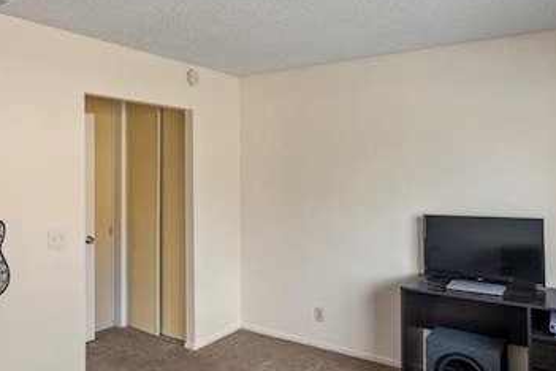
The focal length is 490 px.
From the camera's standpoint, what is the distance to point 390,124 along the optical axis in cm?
393

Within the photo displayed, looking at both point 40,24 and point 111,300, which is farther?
point 111,300

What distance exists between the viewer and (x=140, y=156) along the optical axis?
4.58m

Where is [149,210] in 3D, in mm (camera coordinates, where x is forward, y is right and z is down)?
(4549, -1239, 233)

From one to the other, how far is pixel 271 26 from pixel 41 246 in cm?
199

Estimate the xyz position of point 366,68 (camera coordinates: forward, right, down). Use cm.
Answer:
(401, 70, -95)

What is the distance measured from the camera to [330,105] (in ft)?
13.8

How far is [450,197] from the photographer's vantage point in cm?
371

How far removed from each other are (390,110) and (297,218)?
1.23m

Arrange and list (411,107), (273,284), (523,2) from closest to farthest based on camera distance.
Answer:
(523,2), (411,107), (273,284)

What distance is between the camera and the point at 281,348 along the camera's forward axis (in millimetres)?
4262

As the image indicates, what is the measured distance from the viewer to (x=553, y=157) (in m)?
3.38

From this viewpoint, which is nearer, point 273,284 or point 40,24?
point 40,24

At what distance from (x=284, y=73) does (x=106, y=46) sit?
170 cm

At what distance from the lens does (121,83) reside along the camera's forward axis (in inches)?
133

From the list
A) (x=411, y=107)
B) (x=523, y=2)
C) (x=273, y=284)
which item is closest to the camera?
(x=523, y=2)

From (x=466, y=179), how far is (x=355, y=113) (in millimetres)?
992

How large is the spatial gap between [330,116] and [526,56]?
147 centimetres

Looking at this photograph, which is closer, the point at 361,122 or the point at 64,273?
the point at 64,273

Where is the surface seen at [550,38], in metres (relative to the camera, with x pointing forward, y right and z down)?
(3.36, 1.76, -0.96)

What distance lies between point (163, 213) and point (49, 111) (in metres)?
1.80

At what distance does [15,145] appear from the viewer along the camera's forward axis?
2696 mm

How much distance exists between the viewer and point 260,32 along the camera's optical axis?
3.17 meters
